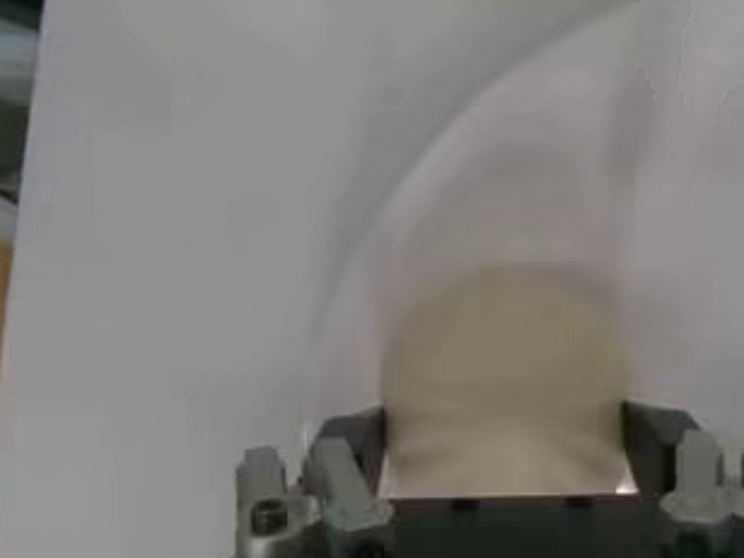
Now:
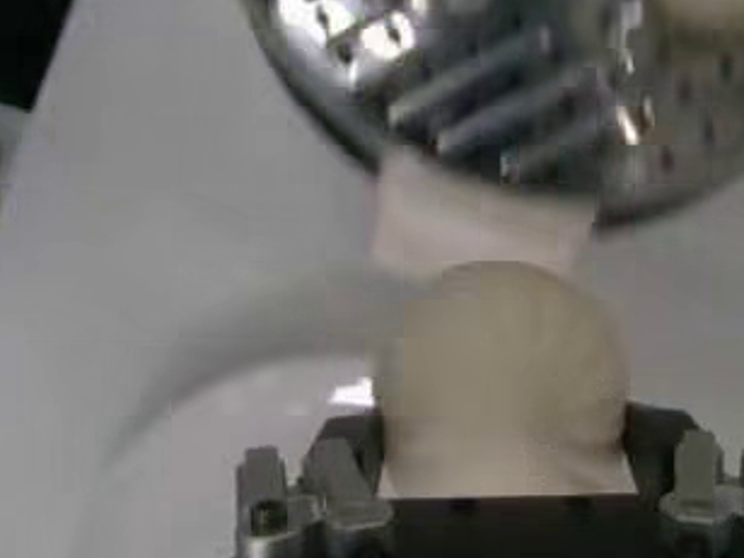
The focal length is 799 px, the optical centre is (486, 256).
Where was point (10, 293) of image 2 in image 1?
[108, 50]
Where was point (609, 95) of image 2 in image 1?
out of view
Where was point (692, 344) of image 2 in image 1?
out of view
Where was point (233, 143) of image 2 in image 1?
out of view
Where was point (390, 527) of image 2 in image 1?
on the gripper
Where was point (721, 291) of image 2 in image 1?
out of view
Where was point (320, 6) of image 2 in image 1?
out of view
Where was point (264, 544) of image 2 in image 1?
on the gripper
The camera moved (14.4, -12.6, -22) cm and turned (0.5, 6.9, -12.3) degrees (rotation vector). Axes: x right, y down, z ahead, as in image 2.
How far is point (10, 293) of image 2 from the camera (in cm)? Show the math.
Same point in image 1: (108, 50)
Lens distortion: small
With the camera's turn undone = (108, 50) rotated by (-0.5, -6.9, 12.3) degrees = (41, -47)
Shift in y = -47 - 293 = -340 px
Pixels from centre = -47 - 256 = -303 px
Depth = (focal length * move down - pixels from centre * move ahead) / shift = (799 * (-12.6) - (-303) * (-22)) / (-340) = (-10067.4 - 6666) / (-340) = -16733.4 / (-340) = 49.2 cm
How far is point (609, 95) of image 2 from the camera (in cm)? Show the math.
Same point in image 1: out of view, so can't triangulate
Estimated depth ≈ 37.0 cm
